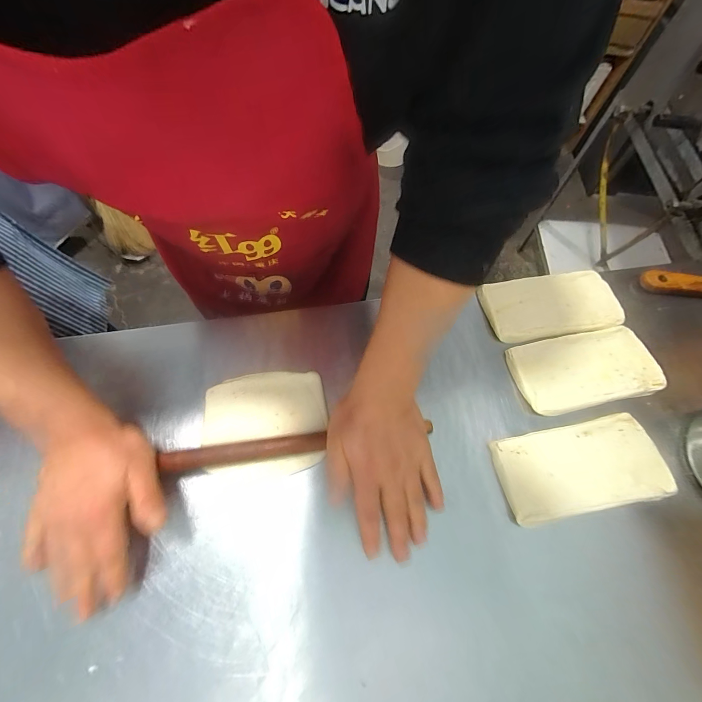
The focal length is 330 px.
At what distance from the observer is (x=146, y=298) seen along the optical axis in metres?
1.44

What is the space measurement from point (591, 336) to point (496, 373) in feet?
0.46

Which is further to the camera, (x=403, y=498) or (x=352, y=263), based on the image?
(x=352, y=263)

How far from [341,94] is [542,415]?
14.98 inches

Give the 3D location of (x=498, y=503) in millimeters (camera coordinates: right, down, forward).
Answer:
(160, 166, 353)

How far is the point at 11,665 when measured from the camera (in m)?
0.29

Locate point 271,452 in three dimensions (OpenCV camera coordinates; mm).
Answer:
(-84, 107, 341)

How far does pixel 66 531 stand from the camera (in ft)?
0.94

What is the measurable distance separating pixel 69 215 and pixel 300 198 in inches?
67.35

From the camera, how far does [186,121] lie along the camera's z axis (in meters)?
0.19

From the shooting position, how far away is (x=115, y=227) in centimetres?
137.7

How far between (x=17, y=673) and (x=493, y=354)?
574mm

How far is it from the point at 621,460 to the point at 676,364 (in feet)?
0.69

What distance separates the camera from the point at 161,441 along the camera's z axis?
0.38 meters

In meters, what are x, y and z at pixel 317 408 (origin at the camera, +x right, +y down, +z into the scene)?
(-0.040, 0.067, 0.383)

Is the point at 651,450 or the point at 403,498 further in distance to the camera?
the point at 651,450

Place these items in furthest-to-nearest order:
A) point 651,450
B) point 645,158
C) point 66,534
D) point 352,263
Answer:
point 645,158 > point 352,263 > point 651,450 > point 66,534

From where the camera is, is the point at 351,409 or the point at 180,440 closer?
the point at 351,409

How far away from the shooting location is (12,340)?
0.876ft

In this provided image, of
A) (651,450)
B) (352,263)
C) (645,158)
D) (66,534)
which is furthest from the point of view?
(645,158)

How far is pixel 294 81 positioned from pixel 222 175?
0.303 feet

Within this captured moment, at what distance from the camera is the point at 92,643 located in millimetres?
294

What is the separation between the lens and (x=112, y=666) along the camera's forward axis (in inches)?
11.38
